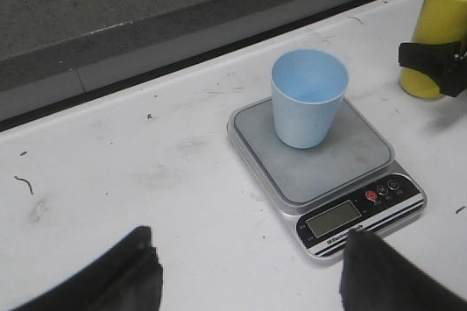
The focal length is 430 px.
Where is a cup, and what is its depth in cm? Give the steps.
Pixel: (309, 78)
Edges: (309, 49), (309, 147)
Size in pixels = 147 - 49 = 98 px
Real size ~ 9.9 cm
Distance = focal length * real size / size in pixels = 430 * 9.9 / 98 = 43.4 cm
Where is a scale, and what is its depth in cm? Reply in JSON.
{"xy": [330, 188], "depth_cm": 43.2}
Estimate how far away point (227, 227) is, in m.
0.443
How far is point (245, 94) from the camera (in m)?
0.563
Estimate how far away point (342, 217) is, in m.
0.428
